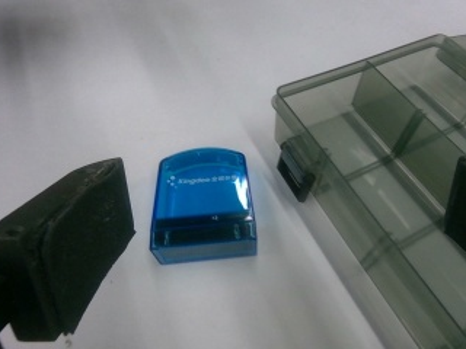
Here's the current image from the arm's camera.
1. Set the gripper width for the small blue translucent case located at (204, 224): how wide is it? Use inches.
1.9 in
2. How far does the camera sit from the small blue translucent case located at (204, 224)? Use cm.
15.3 cm
